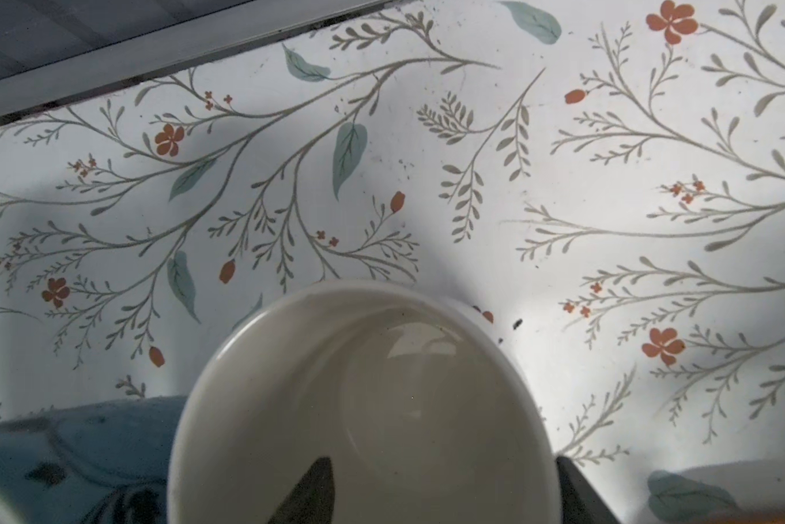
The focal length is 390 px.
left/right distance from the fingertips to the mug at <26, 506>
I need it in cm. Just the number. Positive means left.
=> +7.9
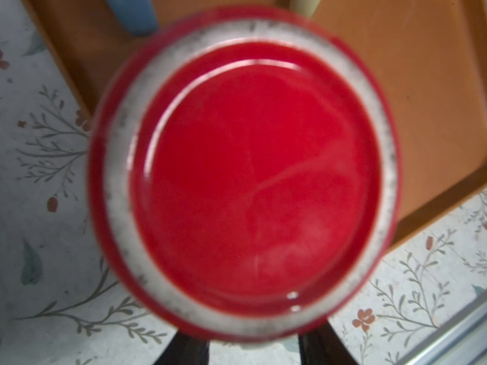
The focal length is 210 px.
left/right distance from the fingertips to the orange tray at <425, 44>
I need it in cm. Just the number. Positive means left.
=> -13.0
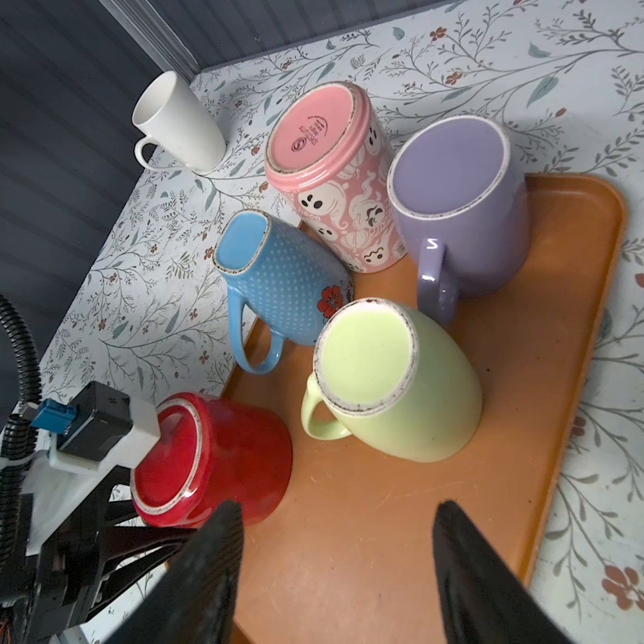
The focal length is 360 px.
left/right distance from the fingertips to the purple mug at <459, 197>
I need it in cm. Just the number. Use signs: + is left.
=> -7.2
